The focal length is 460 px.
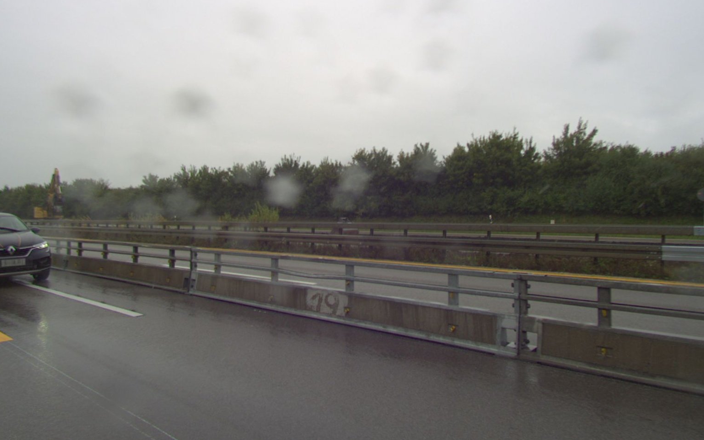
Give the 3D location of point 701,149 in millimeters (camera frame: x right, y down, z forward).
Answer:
(24211, -4783, 33129)

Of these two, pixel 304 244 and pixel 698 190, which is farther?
pixel 698 190

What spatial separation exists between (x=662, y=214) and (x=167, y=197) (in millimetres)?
62771

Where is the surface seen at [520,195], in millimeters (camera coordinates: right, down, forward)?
(13278, -1944, 36987)

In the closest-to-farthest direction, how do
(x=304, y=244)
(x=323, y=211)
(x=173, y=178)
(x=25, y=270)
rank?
(x=25, y=270), (x=304, y=244), (x=323, y=211), (x=173, y=178)

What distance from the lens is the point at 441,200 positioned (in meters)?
42.7

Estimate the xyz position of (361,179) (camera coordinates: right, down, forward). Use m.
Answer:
(0.95, -3.98, 46.40)

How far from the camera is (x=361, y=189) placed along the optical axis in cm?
4589

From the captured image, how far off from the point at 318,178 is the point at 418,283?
1674 inches

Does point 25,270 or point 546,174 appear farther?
point 546,174

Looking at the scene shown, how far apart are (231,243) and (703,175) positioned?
29338 millimetres

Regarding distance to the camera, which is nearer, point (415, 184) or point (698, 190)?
point (698, 190)

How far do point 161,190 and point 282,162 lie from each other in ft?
88.9

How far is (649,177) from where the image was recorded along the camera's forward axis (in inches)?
1269

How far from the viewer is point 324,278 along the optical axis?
10.7m

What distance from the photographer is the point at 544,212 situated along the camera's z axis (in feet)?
120

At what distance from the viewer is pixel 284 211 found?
2127 inches

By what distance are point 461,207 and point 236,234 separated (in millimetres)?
25112

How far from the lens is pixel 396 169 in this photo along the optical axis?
4861cm

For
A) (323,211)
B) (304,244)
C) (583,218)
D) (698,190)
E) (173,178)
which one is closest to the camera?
(304,244)

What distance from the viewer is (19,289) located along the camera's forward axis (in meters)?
9.34

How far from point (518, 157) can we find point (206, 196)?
137 ft

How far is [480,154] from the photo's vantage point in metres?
40.5
